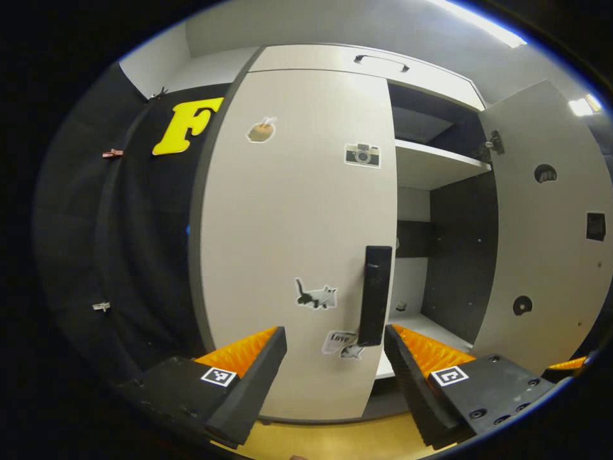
- I need to know which is nearer the camera, the long black bar handle @ <375, 295> or the spot at pixel <486, 130>.
- the long black bar handle @ <375, 295>
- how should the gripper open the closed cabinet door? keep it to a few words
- grip the handle, pull gently
- how far away is the spot at pixel <440, 283> from the camera in this shot
- 45.5 cm
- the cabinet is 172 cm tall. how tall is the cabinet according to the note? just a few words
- 172 cm
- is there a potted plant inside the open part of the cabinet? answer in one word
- no
- Determine whether the spot at pixel <499, 176> or the spot at pixel <167, 266> is closer to the camera.
- the spot at pixel <499, 176>
- Determine whether the spot at pixel <180, 185> is located at a distance greater than 30 cm from the camera. Return a boolean.
- true
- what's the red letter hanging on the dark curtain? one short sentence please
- the letter is an f, but it's yellow, not red.
